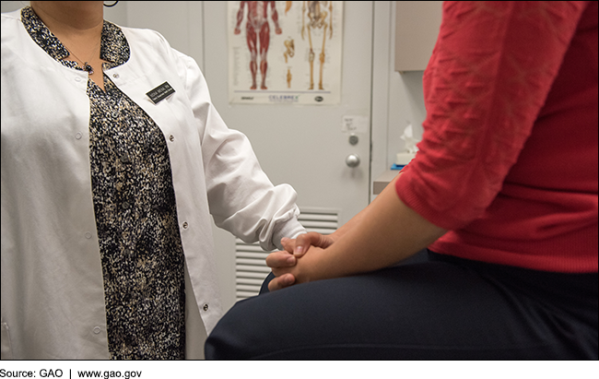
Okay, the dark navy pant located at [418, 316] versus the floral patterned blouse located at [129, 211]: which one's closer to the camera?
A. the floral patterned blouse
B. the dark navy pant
B.
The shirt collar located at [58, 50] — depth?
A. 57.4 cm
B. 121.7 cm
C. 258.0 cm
B.
